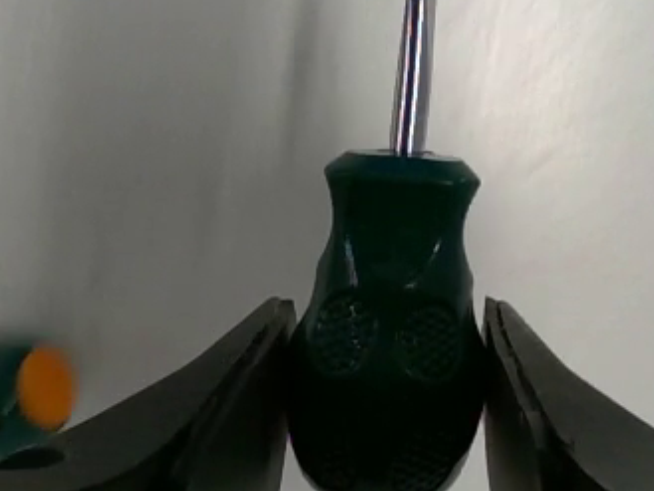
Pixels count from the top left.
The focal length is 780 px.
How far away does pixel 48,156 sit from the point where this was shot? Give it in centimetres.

23 cm

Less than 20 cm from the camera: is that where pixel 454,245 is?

yes

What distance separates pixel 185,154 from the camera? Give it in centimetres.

22 cm

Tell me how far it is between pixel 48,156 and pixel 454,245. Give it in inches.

6 in

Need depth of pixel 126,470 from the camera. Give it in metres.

0.07 m

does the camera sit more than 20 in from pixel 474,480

no

